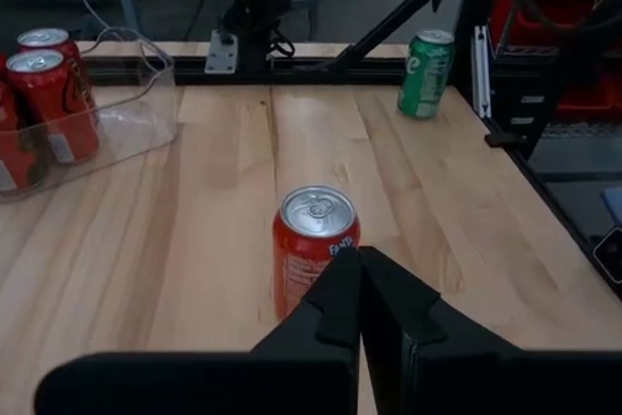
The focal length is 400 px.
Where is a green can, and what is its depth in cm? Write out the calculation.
Position in the image: (430, 61)
Opposite edges: (416, 118), (436, 30)
Size in the image = sqrt((436 - 416)^2 + (118 - 30)^2) = 90 px
Actual size ≈ 12.9 cm
Distance = focal length * actual size / size in the image = 400 * 12.9 / 90 = 57.3 cm
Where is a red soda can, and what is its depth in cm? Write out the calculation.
Position in the image: (40, 71)
Opposite edges: (33, 116), (79, 90)
Size in the image = sqrt((79 - 33)^2 + (116 - 90)^2) = 53 px
Actual size ≈ 5.7 cm
Distance = focal length * actual size / size in the image = 400 * 5.7 / 53 = 43.0 cm
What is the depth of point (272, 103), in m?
0.643
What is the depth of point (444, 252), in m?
0.429
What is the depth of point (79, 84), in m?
0.480
